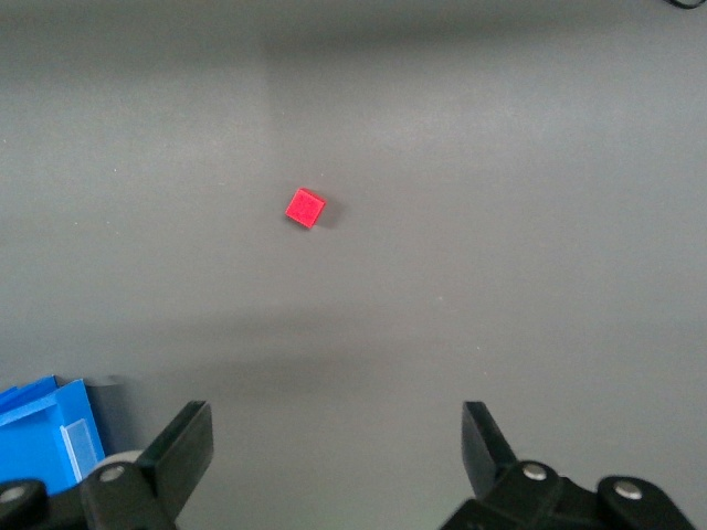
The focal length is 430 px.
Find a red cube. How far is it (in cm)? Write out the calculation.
Pixel: (305, 207)
Opposite edges: (298, 221), (314, 193)
Size in pixels = sqrt((314 - 298)^2 + (221 - 193)^2) = 32 px
Actual size: about 3.9 cm
Distance from the camera = focal length * actual size / size in pixels = 430 * 3.9 / 32 = 52.4 cm
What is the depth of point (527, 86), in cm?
50.9
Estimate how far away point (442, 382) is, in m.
0.580
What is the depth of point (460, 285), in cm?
55.5
